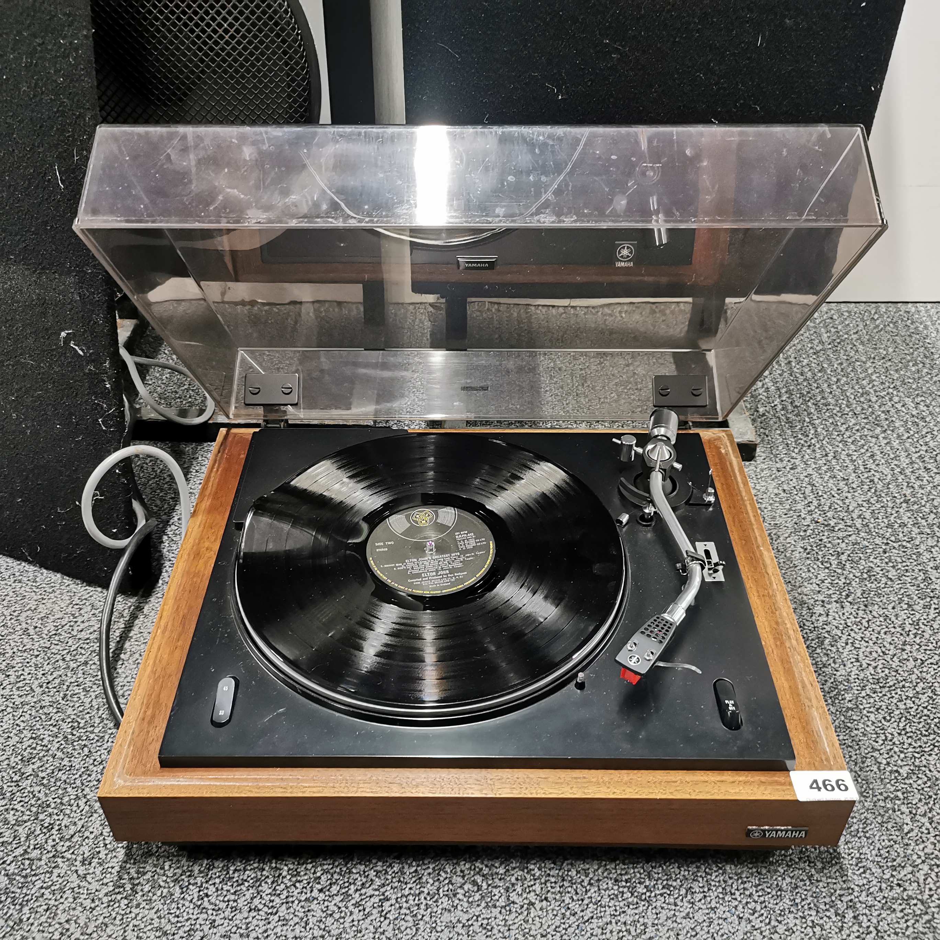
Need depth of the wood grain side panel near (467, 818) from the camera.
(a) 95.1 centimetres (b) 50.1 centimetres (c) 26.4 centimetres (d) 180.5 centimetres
a
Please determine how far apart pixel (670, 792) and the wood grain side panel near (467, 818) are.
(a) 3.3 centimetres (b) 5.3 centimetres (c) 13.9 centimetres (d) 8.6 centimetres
c
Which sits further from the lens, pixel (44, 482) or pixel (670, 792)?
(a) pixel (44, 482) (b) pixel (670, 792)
a
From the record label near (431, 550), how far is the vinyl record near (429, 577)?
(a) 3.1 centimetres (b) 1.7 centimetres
a
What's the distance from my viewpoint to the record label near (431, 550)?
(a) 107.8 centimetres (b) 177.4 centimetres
a
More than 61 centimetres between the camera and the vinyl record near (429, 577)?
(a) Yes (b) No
a
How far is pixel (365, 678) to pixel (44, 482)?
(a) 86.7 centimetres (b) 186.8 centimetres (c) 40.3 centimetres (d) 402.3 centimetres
c
